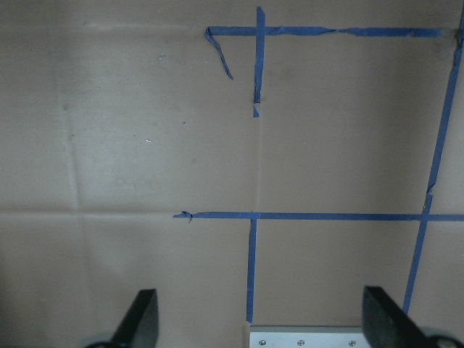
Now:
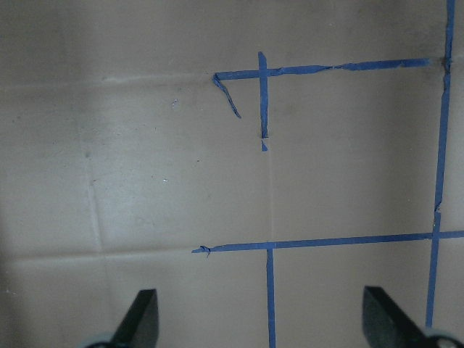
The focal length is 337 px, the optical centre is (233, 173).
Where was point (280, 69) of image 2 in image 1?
[280, 29]
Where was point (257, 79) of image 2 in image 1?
[254, 37]
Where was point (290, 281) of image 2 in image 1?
[272, 253]
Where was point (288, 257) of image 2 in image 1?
[271, 229]
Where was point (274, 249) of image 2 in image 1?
[258, 220]
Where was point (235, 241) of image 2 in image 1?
[218, 209]
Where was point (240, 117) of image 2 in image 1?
[232, 78]
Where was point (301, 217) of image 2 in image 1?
[288, 190]
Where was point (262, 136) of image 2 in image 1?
[254, 101]
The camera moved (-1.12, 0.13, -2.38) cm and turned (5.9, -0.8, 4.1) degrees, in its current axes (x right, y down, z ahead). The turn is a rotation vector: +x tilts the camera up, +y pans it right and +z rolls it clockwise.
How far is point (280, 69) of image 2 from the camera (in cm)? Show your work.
Match in image 1: (280, 29)
Lens distortion: small
With the camera's turn undone = (280, 29) rotated by (-5.9, 0.8, -4.1) degrees = (274, 65)
Parallax in x = 274 - 280 = -6 px, too small to triangulate
Estimated depth ~ 43.6 cm
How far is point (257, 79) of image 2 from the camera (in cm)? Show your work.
Match in image 1: (254, 37)
Lens distortion: small
With the camera's turn undone = (254, 37) rotated by (-5.9, 0.8, -4.1) degrees = (250, 75)
Parallax in x = 250 - 257 = -7 px, too small to triangulate
Estimated depth ~ 43.9 cm
